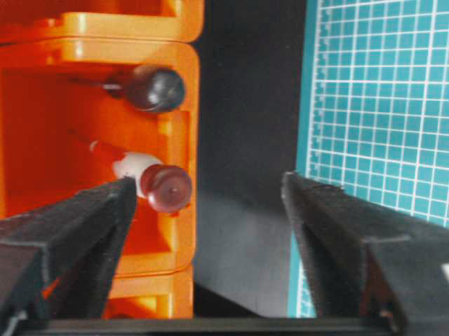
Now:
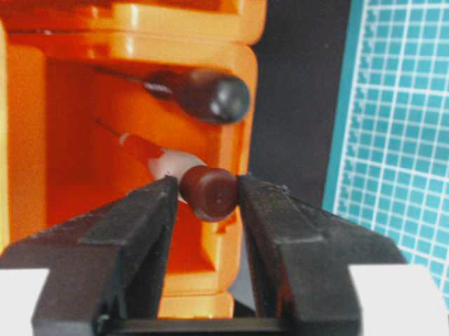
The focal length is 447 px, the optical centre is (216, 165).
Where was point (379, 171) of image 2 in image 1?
[341, 160]
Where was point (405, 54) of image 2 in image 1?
[357, 49]
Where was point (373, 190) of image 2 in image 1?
[338, 178]
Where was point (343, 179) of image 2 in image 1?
[310, 170]
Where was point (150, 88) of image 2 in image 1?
[107, 89]
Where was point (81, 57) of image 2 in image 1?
[39, 64]
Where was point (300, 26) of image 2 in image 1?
[263, 29]
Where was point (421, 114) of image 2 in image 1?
[374, 103]
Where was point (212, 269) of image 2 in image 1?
[169, 251]
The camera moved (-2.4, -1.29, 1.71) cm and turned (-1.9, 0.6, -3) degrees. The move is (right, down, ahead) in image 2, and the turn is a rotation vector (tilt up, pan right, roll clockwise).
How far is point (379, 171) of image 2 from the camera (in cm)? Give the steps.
Match in image 1: (341, 160)
Lens distortion: small
With the camera's turn undone = (341, 160) rotated by (1.9, -0.6, 3) degrees = (337, 152)
Parallax in x = 337 − 379 = -42 px
Pixels from centre = 337 − 216 = 121 px
Depth = (focal length × move right − pixels from centre × move ahead) ÷ parallax = (447 × (-2.4) − 121 × 1.71) ÷ (-42) = (-1072.8 − 206.91) ÷ (-42) = -1279.71 ÷ (-42) = 30.5 cm
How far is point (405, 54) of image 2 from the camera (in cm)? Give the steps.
Match in image 1: (357, 49)
Lens distortion: small
With the camera's turn undone = (357, 49) rotated by (1.9, -0.6, 3) degrees = (359, 41)
Parallax in x = 359 − 405 = -46 px
Pixels from centre = 359 − 216 = 143 px
Depth = (focal length × move right − pixels from centre × move ahead) ÷ parallax = (447 × (-2.4) − 143 × 1.71) ÷ (-46) = (-1072.8 − 244.53) ÷ (-46) = -1317.33 ÷ (-46) = 28.6 cm
